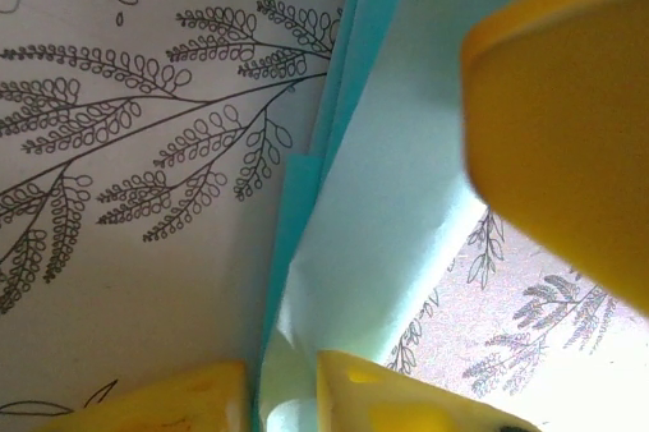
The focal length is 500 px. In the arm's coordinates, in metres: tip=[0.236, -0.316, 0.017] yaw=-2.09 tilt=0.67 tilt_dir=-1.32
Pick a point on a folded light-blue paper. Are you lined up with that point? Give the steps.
Folded light-blue paper: pixel (406, 143)
Going straight down, the gripper lands at: (277, 375)
Gap right in the picture ≈ 0.014 m
Gap up in the picture ≈ 0.042 m
Picture right, in the arm's axes = (cos(yaw), sin(yaw)) = (cos(-2.09), sin(-2.09)) = (-0.496, -0.868)
Picture up, in the arm's axes = (-sin(yaw), cos(yaw)) = (0.868, -0.496)
Move = gap right · picture right + gap up · picture up = 0.014 · (-0.496, -0.868) + 0.042 · (0.868, -0.496) = (0.030, -0.033) m
Target = tip + move = (0.236, -0.316) + (0.030, -0.033) = (0.266, -0.349) m
Distance to move = √(0.030² + (-0.033)²) = 0.045 m
Lined up (within 0.02 m)? 0.045 ≥ 0.02, so no
